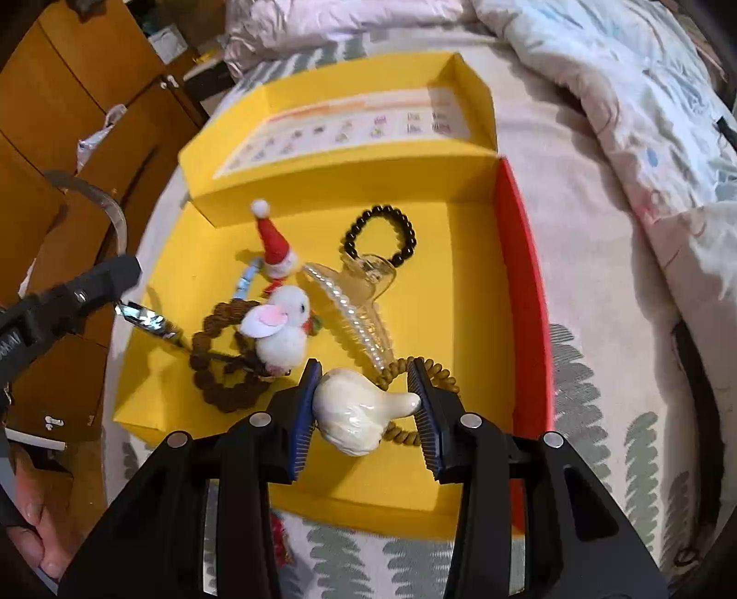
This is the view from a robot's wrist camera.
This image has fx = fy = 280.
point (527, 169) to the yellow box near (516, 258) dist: 0.136m.
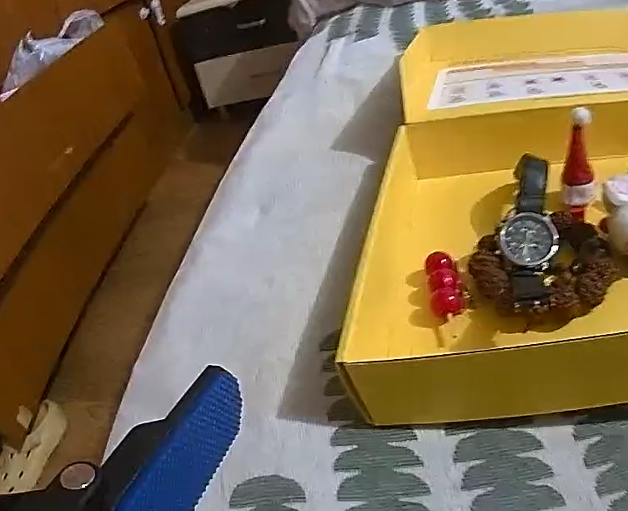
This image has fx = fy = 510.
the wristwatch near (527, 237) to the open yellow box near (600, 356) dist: 0.120m.
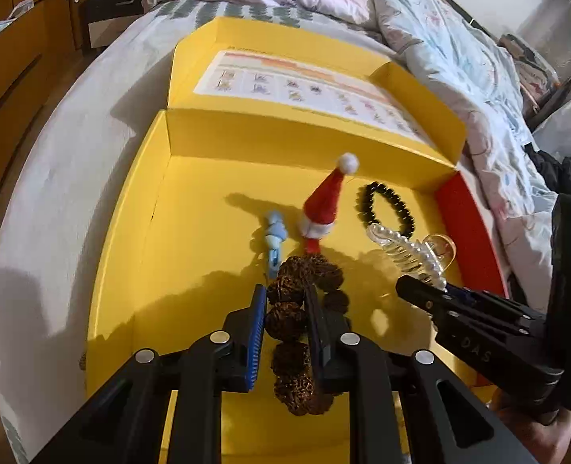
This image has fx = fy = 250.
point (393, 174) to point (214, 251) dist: 0.203m.
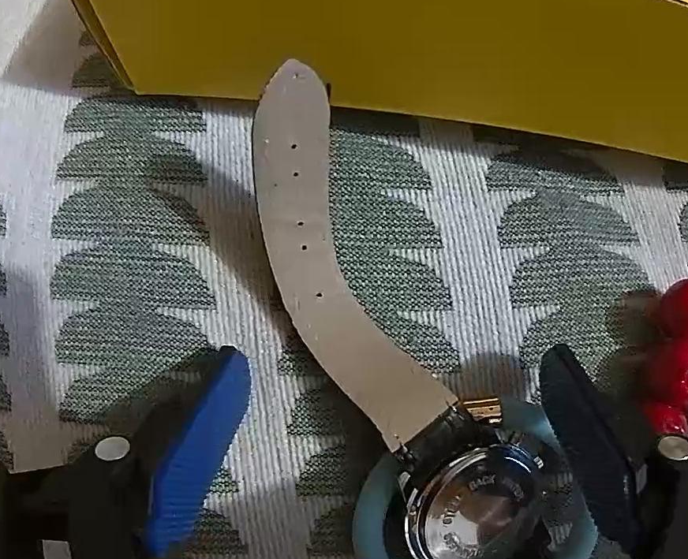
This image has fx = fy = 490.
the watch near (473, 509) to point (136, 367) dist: 0.089m.
